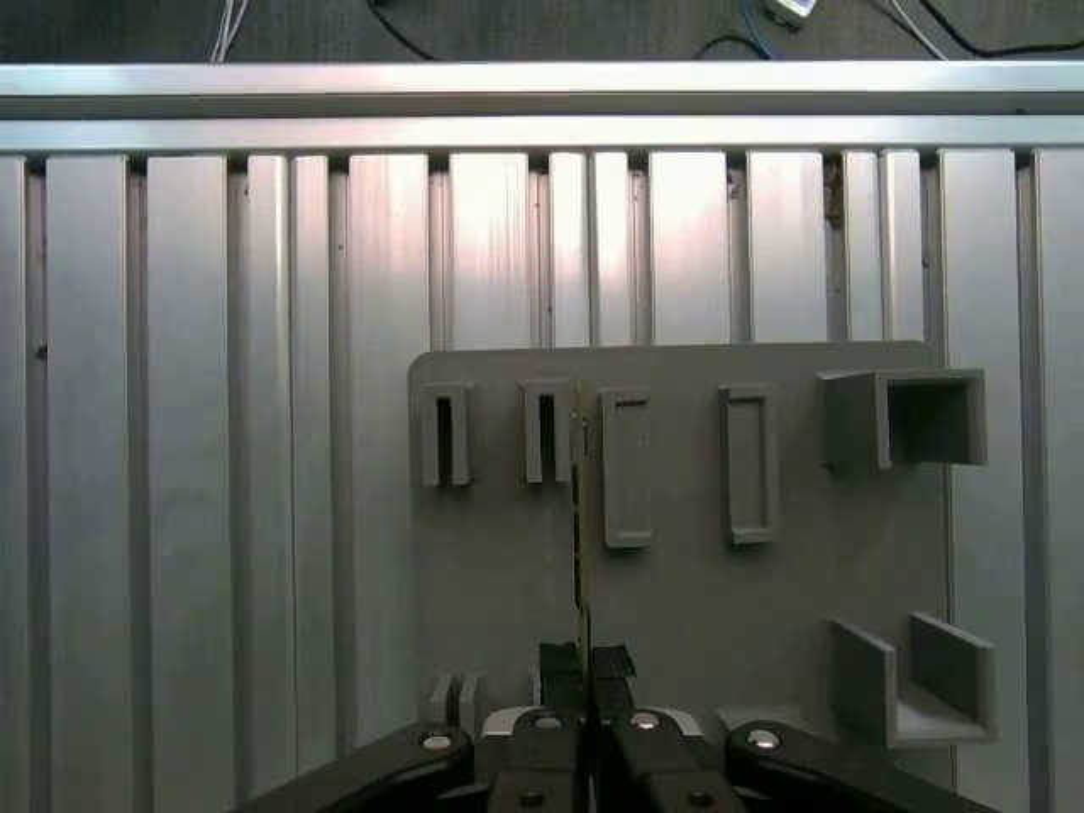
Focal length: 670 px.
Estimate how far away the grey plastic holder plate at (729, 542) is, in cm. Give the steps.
True size ≈ 20.6 cm
Edge pixels: (415, 545), (943, 533)
Size in pixels = √((943 − 415)² + (545 − 533)²) = 528 px
Distance = focal length × true size ÷ size in pixels = 670 × 20.6 ÷ 528 = 26.1 cm
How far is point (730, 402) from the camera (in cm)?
25.3
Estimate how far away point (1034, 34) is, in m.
1.135
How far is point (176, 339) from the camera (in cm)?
26.3
